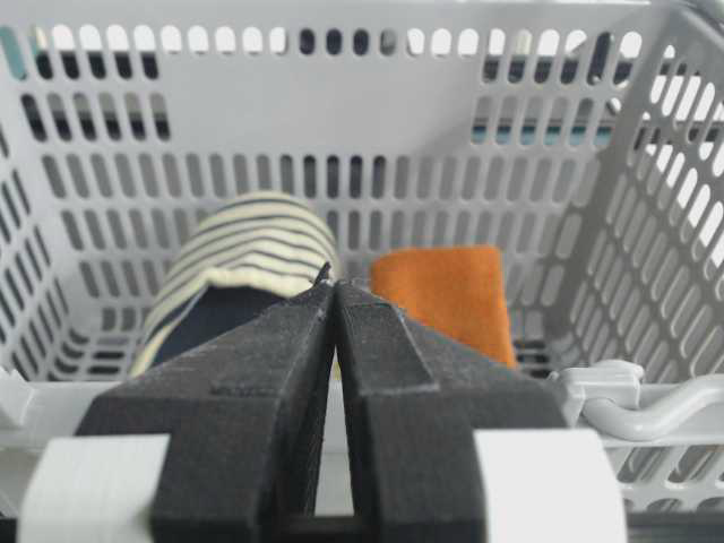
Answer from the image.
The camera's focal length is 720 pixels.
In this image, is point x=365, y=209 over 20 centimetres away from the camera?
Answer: Yep.
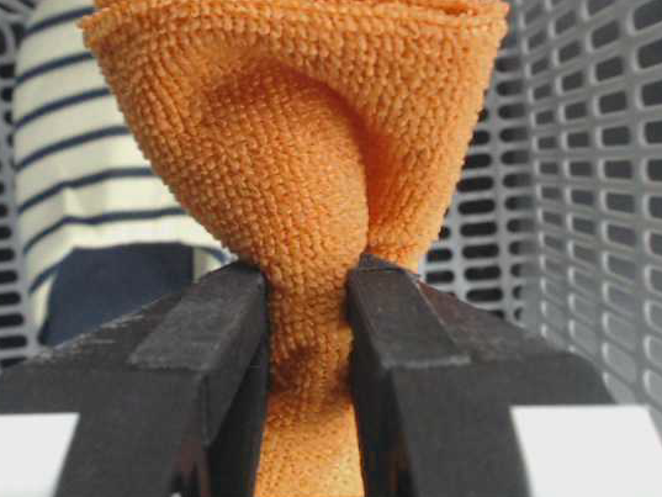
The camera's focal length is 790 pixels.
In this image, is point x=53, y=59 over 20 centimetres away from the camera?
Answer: Yep.
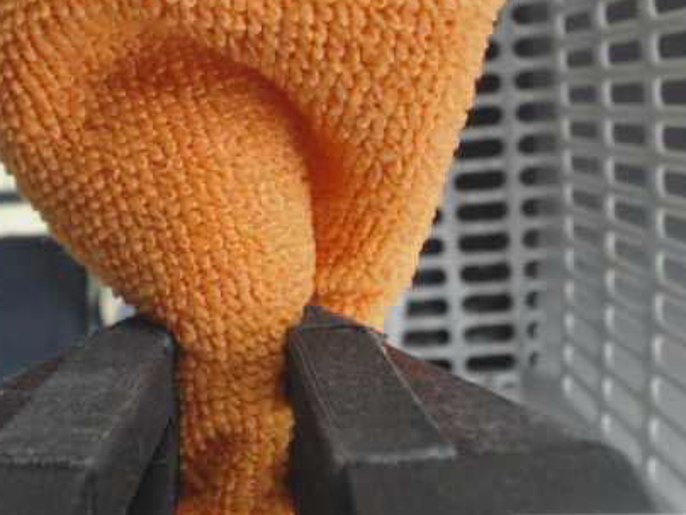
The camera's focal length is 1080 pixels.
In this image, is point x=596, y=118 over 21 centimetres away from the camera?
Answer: Yep.
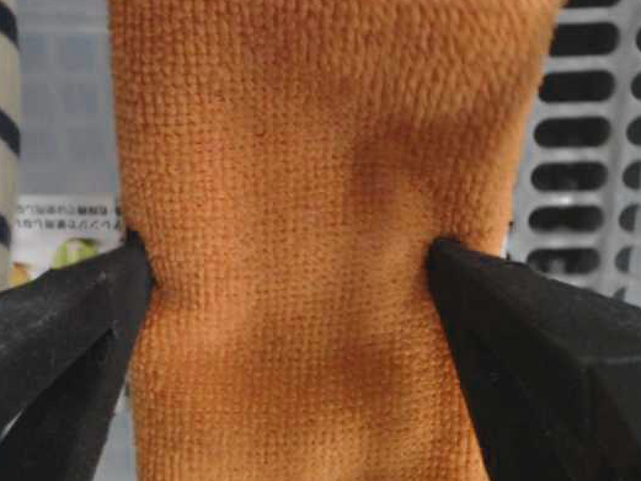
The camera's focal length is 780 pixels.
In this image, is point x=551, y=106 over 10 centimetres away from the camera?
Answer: Yep.
